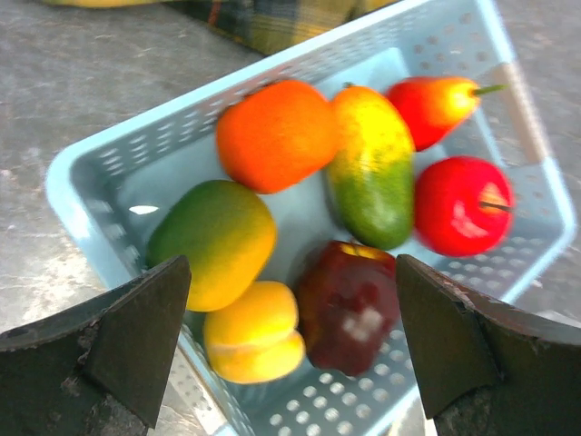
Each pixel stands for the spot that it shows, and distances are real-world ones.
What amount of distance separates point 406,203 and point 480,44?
0.424 feet

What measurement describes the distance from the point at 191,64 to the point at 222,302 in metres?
0.17

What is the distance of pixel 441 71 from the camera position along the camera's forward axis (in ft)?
0.95

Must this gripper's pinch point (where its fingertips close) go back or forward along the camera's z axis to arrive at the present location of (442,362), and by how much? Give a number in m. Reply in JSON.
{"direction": "back", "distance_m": 0.048}

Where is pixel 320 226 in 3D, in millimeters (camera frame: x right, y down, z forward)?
(19, 7, 281)

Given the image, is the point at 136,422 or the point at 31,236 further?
the point at 31,236

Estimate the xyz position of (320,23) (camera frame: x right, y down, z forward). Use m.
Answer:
(0.018, -0.139, 0.252)

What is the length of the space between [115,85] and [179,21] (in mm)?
65

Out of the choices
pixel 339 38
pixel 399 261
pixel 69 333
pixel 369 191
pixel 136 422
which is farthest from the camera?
pixel 369 191

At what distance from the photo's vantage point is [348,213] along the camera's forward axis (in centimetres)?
24.7

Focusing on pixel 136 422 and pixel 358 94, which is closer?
pixel 136 422

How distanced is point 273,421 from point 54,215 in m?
0.19

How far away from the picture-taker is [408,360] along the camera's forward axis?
0.23 m

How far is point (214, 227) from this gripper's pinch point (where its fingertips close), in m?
0.06

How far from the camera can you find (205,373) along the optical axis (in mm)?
181

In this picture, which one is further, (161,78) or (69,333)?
(161,78)

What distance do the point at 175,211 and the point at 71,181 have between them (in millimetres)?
63

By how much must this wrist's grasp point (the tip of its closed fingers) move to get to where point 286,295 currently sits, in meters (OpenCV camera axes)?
(-0.004, 0.029, 0.069)

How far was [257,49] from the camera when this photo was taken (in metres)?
0.26

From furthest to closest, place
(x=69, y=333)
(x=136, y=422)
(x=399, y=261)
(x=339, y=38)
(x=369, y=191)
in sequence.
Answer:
(x=369, y=191) → (x=339, y=38) → (x=399, y=261) → (x=136, y=422) → (x=69, y=333)

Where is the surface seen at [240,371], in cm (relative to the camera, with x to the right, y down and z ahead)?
(-3.2, 8.9, 20.3)

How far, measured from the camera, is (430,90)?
25.0 centimetres

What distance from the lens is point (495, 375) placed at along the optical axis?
7.5 cm

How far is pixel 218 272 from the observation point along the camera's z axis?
185mm

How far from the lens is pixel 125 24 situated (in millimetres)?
232

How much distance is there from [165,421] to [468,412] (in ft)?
0.71

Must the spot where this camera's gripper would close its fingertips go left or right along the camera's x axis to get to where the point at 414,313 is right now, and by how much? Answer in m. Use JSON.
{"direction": "right", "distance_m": 0.044}
